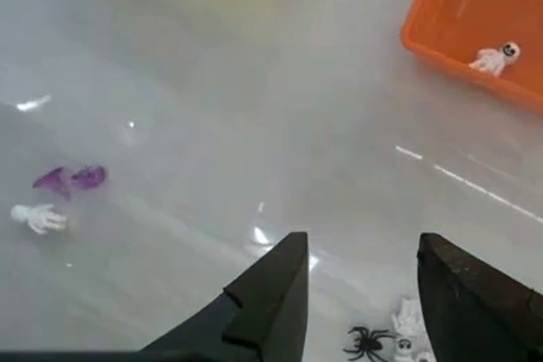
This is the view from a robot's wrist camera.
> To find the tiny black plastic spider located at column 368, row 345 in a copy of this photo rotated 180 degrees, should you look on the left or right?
Left.
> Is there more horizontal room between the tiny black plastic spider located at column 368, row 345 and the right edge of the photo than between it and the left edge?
No.
